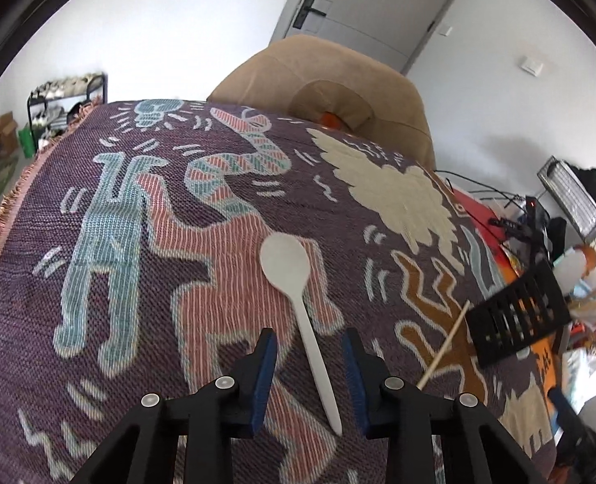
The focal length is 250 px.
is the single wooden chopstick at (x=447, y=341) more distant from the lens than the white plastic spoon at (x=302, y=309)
yes

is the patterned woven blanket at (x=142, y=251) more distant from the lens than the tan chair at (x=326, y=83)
no

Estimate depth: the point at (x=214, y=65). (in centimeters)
119.5 centimeters

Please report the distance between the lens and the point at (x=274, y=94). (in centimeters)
50.9 centimeters

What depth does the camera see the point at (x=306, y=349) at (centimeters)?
15.6 centimeters

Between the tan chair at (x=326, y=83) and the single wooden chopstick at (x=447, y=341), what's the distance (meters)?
0.587 meters

